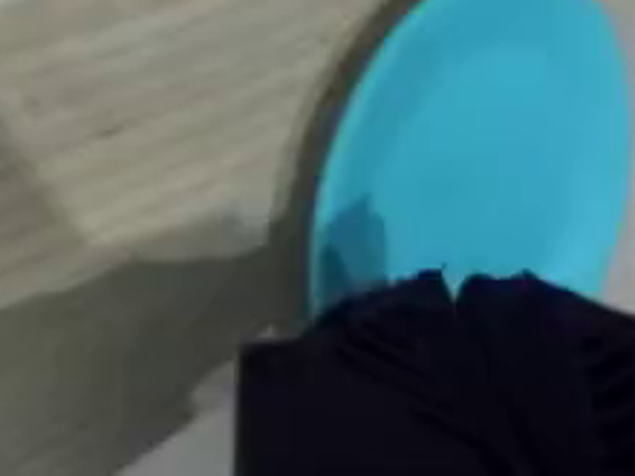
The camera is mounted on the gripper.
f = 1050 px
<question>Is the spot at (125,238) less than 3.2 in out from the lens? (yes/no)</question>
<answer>no</answer>
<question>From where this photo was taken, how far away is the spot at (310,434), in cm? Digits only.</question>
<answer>15.2</answer>
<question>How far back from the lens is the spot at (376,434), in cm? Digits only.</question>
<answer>15.3</answer>
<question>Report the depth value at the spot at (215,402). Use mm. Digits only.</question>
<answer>214</answer>
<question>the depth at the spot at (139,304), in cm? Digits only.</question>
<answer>19.4</answer>
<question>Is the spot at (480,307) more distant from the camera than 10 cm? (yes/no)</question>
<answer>yes</answer>
